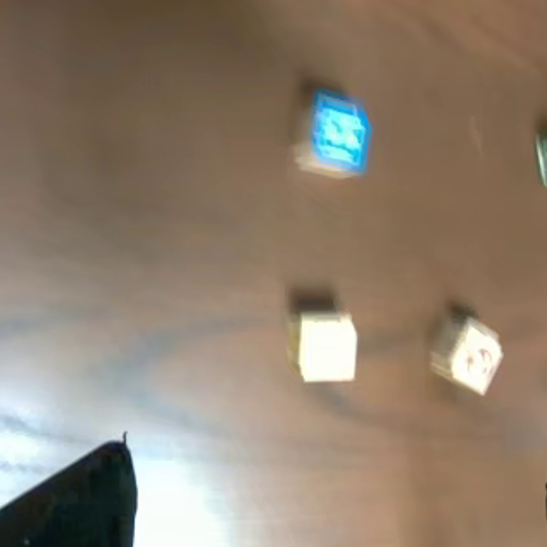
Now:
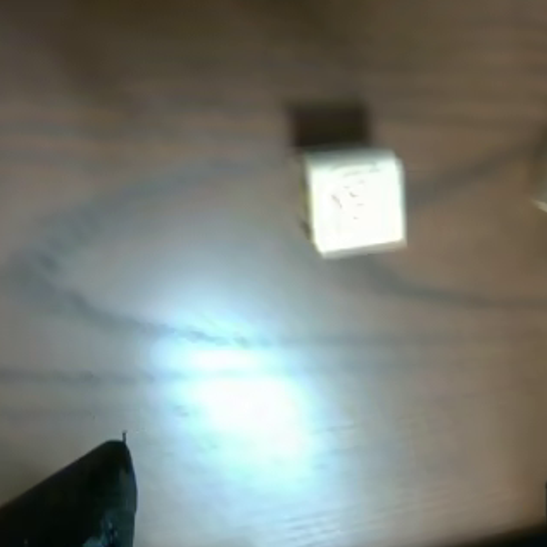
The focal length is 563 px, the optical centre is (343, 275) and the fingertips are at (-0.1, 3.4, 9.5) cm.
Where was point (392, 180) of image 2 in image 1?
[350, 335]
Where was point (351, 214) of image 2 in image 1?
[326, 355]
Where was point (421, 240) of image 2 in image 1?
[360, 379]
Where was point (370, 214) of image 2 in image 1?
[337, 356]
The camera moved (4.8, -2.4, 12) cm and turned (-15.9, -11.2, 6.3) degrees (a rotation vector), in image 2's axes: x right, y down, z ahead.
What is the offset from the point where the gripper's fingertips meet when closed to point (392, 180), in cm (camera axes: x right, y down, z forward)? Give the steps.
Same point in image 1: (350, 335)
Lens distortion: small
Without the rotation = (350, 335) rotated by (15.9, 11.2, -6.3) degrees = (461, 170)
Shift in x = 461 - 392 = 69 px
Pixels from centre = 461 - 343 = 118 px
Depth = (focal length × move right - pixels from centre × move ahead) / shift = (563 × 4.8 - 118 × 12) / 69 = (2702.4 - 1416) / 69 = 1286.4 / 69 = 18.6 cm
Right of the camera = (x - centre x) × depth / focal length = (392 - 343) × 18.6 / 563 = 1.6 cm
Down from the camera = (y - centre y) × depth / focal length = (180 - 275) × 18.6 / 563 = -3.1 cm
From the fingertips = (right, down, depth) - fingertips = (1.6, -3.1, 18.6) - (-0.1, 3.4, 9.5) = (1.7, -6.5, 9.1) cm
If I closed now, would that point be between the fingertips? no
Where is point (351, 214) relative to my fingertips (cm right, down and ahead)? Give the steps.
Same point in image 1: (326, 355)
Lens distortion: small
Without the rotation = (326, 355) rotated by (15.9, 11.2, -6.3) degrees = (438, 193)
Shift in x = 438 - 351 = 87 px
Pixels from centre = 438 - 343 = 95 px
Depth = (focal length × move right - pixels from centre × move ahead) / shift = (563 × 4.8 - 95 × 12) / 87 = (2702.4 - 1140) / 87 = 1562.4 / 87 = 18.0 cm
Right of the camera = (x - centre x) × depth / focal length = (351 - 343) × 18.0 / 563 = 0.3 cm
Down from the camera = (y - centre y) × depth / focal length = (214 - 275) × 18.0 / 563 = -2.0 cm
From the fingertips = (right, down, depth) - fingertips = (0.3, -2.0, 18.0) - (-0.1, 3.4, 9.5) = (0.4, -5.4, 8.5) cm
If I closed now, would that point be between the fingertips? no
